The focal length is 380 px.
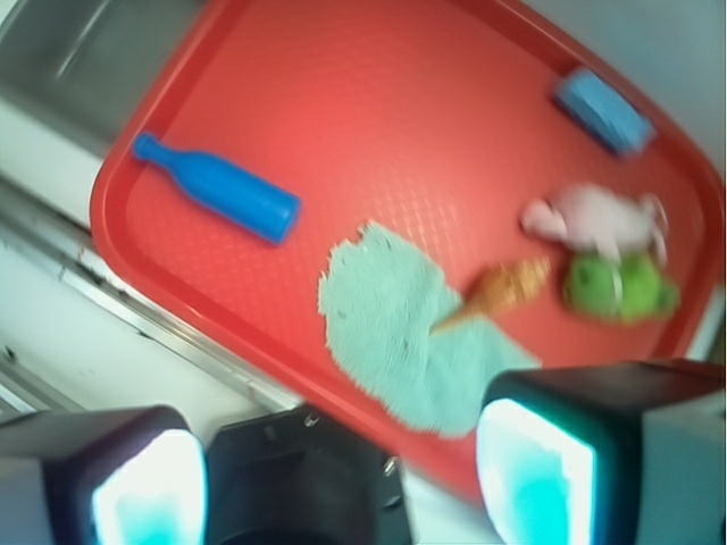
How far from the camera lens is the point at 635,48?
0.25 metres

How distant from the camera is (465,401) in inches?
9.87

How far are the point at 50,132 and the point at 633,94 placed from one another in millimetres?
410

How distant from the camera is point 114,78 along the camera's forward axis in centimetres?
24.2

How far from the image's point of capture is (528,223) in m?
0.25

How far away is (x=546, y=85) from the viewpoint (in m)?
0.25

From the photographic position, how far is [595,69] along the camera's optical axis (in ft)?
0.80

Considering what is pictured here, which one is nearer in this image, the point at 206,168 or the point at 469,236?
the point at 206,168

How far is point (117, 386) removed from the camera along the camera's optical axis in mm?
249

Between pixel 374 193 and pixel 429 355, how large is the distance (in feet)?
0.37

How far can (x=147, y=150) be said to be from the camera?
0.726 feet

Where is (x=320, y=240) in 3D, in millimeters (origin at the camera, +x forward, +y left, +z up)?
(248, 16, 25)

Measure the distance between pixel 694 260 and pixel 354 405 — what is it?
280 mm

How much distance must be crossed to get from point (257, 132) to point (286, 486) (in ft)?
0.71

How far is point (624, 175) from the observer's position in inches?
10.11

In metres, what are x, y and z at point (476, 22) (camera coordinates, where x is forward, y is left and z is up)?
(0.248, -0.091, 0.178)

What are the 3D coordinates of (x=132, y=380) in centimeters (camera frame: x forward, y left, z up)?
(24.9, 14.5, -7.0)

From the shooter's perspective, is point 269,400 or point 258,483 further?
point 269,400

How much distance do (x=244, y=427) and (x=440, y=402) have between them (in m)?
0.13

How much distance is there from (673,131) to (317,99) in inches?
10.17

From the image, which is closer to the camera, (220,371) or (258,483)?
(258,483)
